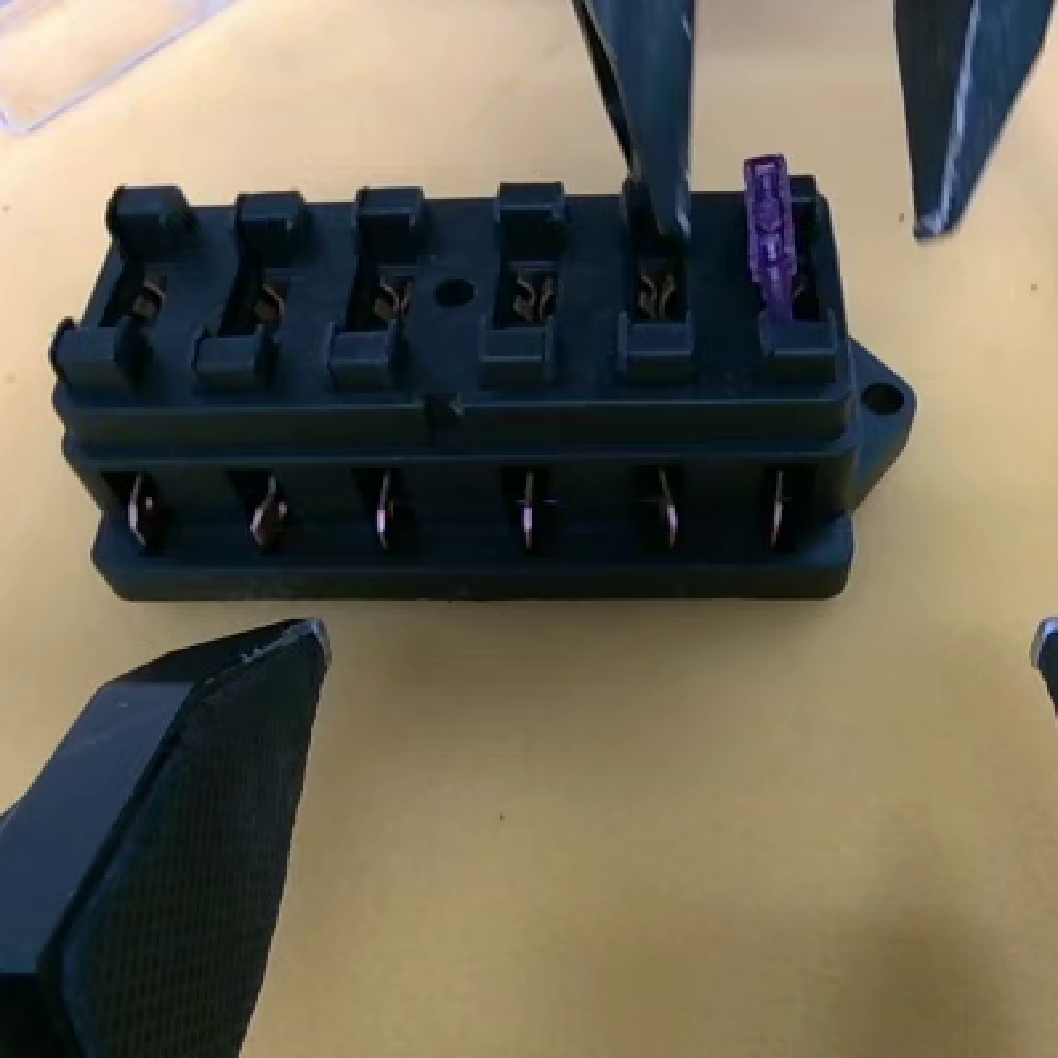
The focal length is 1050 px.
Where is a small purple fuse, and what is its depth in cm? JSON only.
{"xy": [772, 221], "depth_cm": 11.2}
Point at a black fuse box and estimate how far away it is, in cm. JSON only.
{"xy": [392, 389], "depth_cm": 11.4}
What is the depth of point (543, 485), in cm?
12.1
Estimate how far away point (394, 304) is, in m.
0.13
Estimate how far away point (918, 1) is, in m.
0.11
